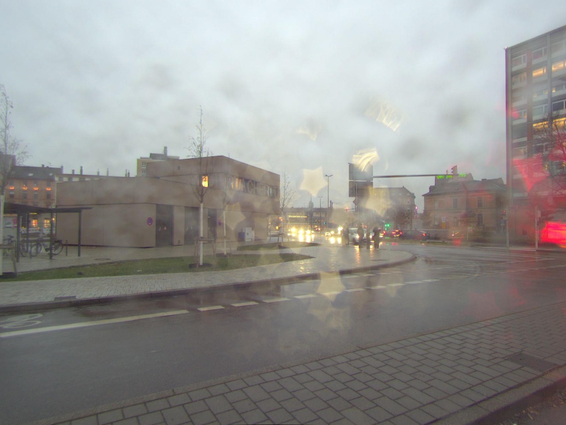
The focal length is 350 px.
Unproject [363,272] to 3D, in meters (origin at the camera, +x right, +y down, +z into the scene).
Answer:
(2.48, 1.78, 10.84)

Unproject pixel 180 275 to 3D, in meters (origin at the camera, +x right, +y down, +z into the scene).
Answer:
(-2.88, 1.70, 9.73)

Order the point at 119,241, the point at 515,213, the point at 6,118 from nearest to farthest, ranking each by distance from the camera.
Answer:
the point at 6,118, the point at 119,241, the point at 515,213

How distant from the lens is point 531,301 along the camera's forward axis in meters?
25.4

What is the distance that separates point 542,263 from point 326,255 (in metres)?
18.7

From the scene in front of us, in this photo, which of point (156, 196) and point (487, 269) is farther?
point (156, 196)

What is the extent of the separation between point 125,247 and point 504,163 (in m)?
77.9

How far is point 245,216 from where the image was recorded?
116 feet

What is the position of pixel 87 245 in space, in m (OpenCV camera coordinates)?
(-12.93, 2.07, 22.66)

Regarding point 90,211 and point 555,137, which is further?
point 555,137

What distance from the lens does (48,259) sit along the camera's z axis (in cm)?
1573

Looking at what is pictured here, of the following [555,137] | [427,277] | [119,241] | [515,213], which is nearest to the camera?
[427,277]

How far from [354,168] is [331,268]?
1634cm

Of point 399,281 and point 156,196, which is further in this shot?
point 156,196

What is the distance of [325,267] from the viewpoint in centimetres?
1127

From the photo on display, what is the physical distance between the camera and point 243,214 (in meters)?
35.0

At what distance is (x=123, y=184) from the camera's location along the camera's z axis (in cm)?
2332

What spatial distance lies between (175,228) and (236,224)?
8.92 metres

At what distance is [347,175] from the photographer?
26.3 metres

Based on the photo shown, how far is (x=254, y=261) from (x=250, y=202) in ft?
72.5

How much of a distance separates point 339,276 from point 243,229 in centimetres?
2435

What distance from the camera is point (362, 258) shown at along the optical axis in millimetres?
14579

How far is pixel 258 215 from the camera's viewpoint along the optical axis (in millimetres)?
37805
